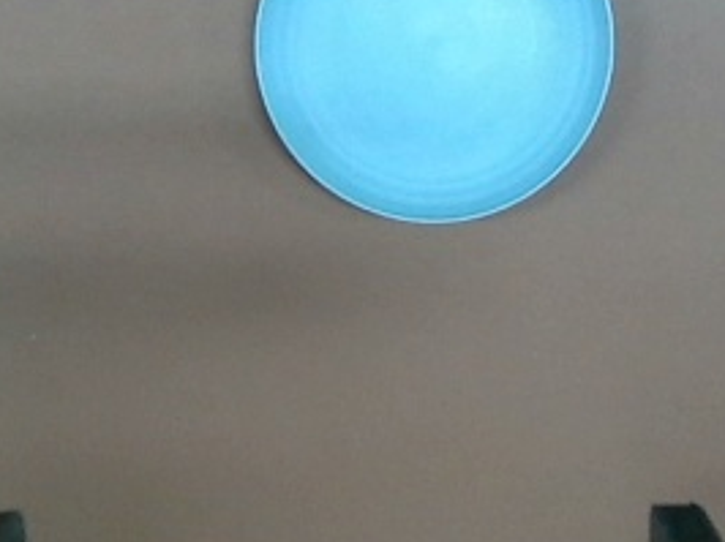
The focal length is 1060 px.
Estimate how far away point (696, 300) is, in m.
0.628
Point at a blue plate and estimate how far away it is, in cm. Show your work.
Position in the image: (434, 44)
Endpoints: (254, 43), (614, 43)
Size in the image = 614 - 254 = 360 px
Real size: about 20.4 cm
Distance from the camera = focal length * real size / size in the image = 1060 * 20.4 / 360 = 60.1 cm
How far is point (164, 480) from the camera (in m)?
0.647
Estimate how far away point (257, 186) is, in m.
0.621
